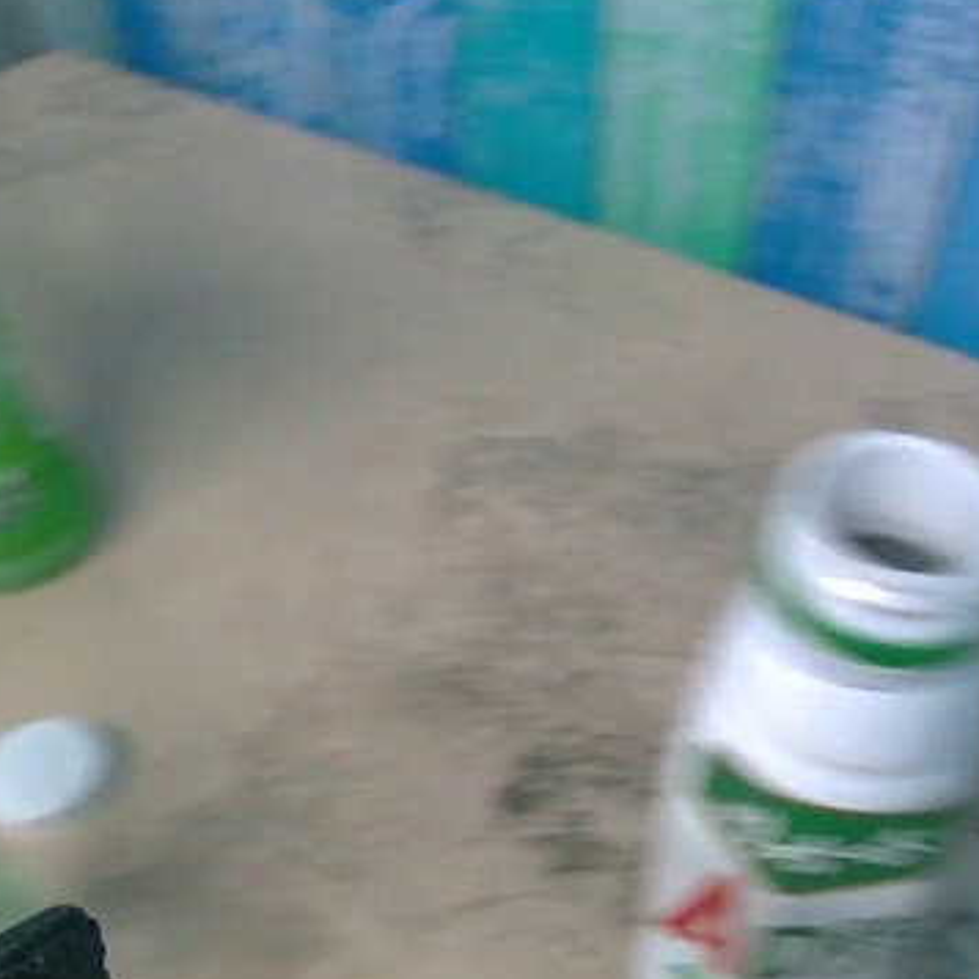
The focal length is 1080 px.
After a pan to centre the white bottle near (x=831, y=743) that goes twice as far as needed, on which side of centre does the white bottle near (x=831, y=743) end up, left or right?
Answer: left
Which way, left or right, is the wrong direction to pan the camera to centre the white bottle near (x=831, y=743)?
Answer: left
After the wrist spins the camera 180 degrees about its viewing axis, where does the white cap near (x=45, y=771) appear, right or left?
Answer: right
